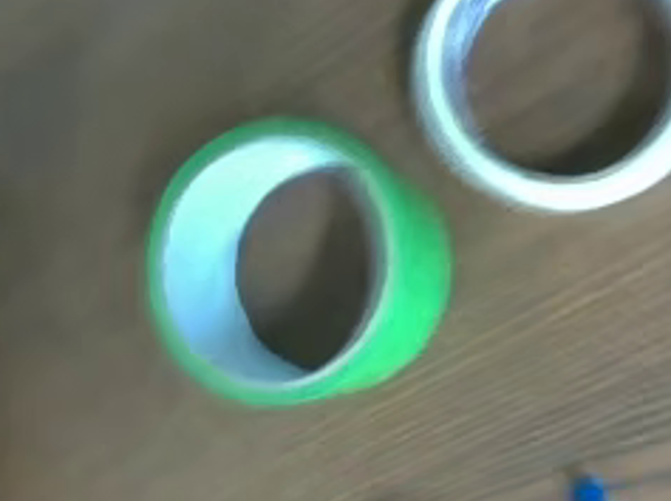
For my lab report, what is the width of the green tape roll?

9.8 cm.

